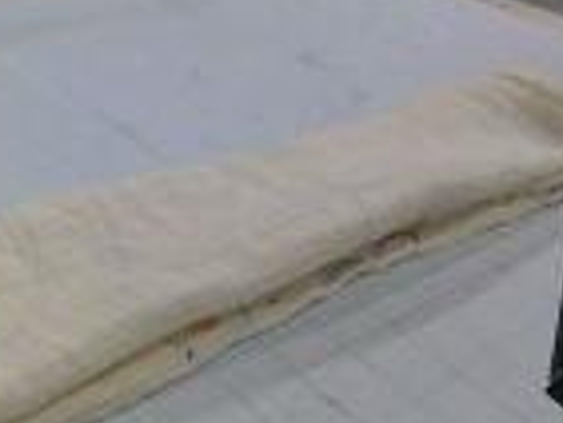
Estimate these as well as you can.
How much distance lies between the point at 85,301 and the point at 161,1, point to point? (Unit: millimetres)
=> 301
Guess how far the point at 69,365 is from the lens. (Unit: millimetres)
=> 196
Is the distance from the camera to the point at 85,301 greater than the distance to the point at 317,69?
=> no
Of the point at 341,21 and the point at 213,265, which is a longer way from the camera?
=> point at 341,21
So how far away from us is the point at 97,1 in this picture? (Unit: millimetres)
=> 463
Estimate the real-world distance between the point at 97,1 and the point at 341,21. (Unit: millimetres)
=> 140
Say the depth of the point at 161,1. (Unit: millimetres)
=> 481
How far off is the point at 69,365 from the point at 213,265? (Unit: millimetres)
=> 51
